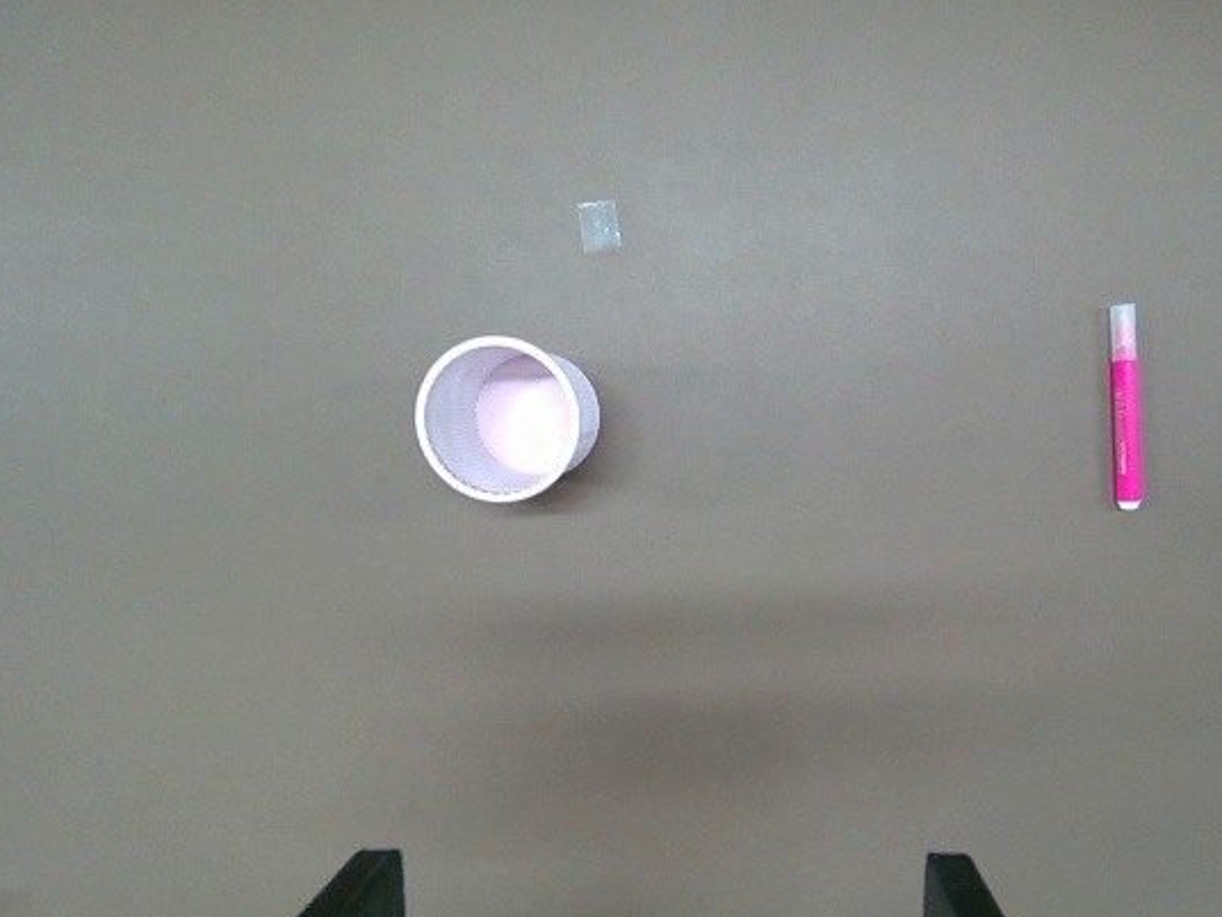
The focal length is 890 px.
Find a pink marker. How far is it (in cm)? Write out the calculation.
Position in the image: (1129, 471)
Edges: (1124, 304), (1129, 509)
Apparent size = sqrt((1129 - 1124)**2 + (509 - 304)**2) = 205 px
Actual size ~ 13.2 cm
Depth = focal length * actual size / apparent size = 890 * 13.2 / 205 = 57.3 cm
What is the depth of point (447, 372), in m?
0.506
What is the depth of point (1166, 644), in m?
0.600
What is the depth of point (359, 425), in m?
0.579
